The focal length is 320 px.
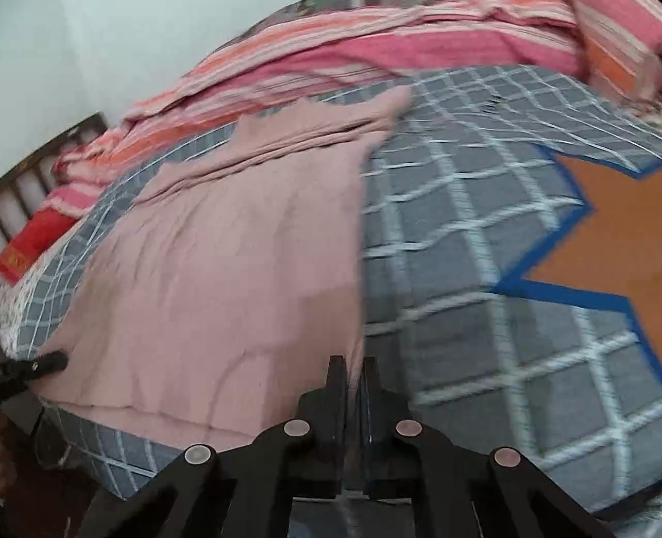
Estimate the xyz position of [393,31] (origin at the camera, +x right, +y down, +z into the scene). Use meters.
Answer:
(0.099, -0.417, 0.432)

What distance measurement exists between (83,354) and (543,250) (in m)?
0.35

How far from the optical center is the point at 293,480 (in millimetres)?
61

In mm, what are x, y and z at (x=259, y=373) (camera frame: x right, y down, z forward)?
(-32, 45, 132)

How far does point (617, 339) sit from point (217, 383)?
187 mm

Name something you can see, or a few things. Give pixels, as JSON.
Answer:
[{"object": "bed rail", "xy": [11, 192]}]

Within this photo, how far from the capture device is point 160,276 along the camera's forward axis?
0.22 m

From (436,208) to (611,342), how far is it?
113 mm

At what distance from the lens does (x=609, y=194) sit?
0.12m

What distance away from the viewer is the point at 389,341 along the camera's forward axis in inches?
5.20

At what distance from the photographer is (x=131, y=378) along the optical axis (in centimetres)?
16.6

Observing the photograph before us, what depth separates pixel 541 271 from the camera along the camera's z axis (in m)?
0.12

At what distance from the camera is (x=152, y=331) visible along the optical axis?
17.7 cm

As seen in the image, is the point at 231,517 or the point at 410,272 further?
the point at 410,272

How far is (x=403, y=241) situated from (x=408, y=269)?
0.02 meters

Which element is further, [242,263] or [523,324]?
[242,263]

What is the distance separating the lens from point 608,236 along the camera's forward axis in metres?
0.11

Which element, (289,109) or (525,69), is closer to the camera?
(525,69)
